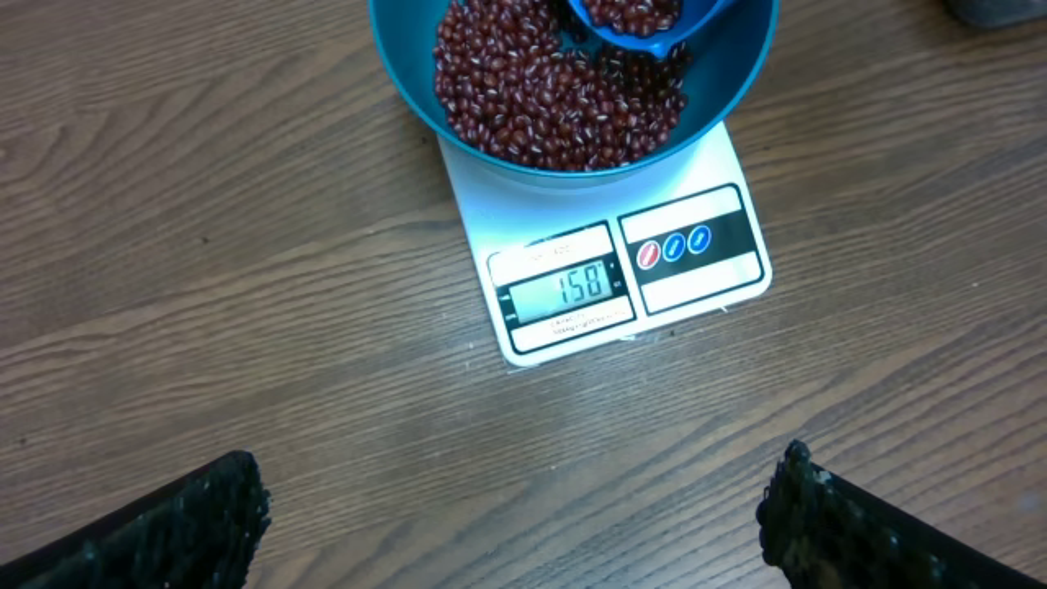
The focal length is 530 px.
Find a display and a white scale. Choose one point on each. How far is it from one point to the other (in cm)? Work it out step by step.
Display: pixel (573, 287), depth ≈ 28.3 cm
White scale: pixel (612, 259), depth ≈ 28.3 cm
Gap in the image plane ≈ 2.6 cm
Depth gap = 28.3 − 28.3 = 0.0 cm
Total distance = √(gap in the image plane² + depth gap²) = √(2.6² + 0.0²) = 2.6 cm
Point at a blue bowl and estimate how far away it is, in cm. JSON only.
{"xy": [728, 43], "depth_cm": 23.5}
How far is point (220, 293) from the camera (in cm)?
30.2
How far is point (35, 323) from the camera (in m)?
0.301
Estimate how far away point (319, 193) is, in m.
0.310
